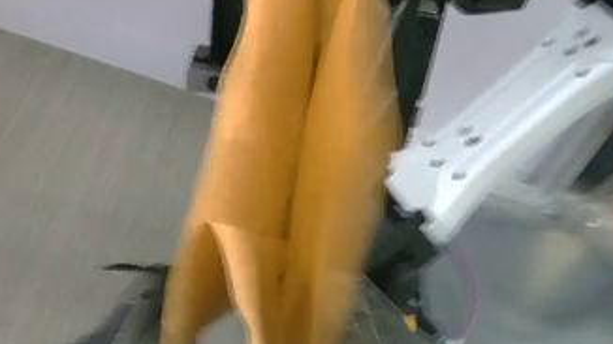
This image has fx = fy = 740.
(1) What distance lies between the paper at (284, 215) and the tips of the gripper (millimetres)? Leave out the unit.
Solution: 33
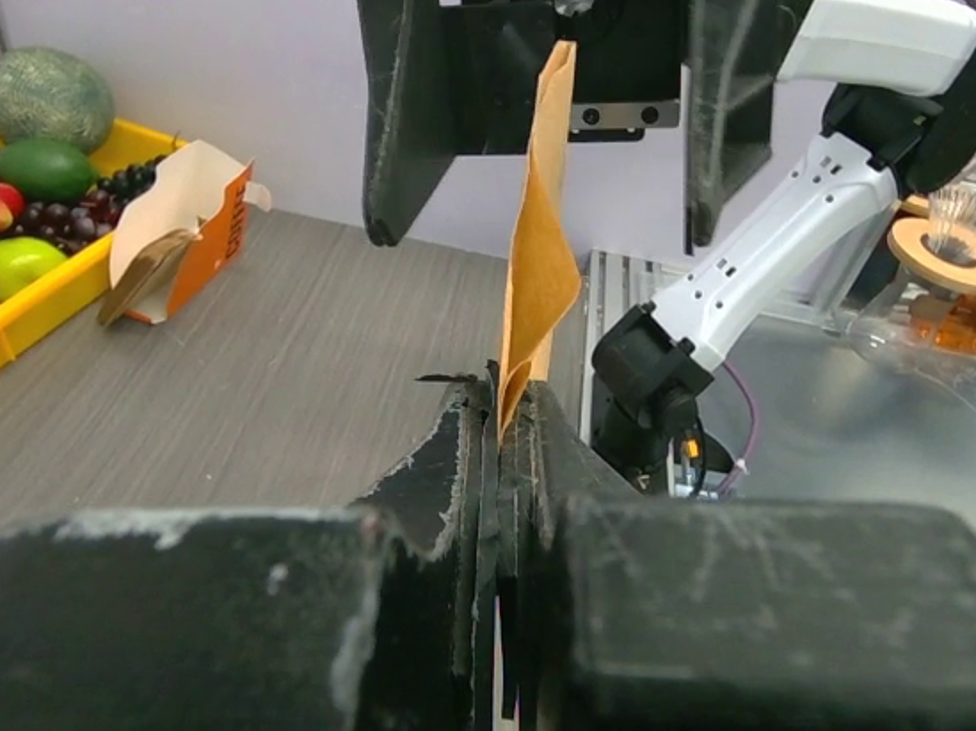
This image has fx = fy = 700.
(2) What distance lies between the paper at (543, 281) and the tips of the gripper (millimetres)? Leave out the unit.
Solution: 36
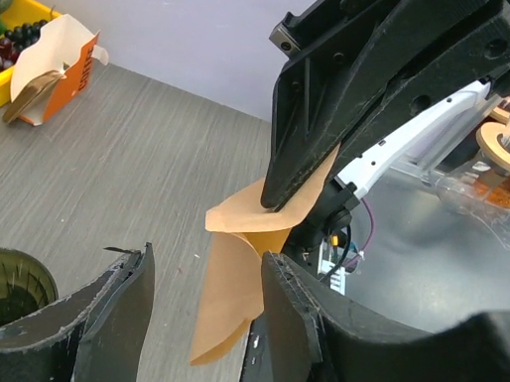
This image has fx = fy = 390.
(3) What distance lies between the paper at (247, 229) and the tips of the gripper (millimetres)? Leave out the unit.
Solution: 21
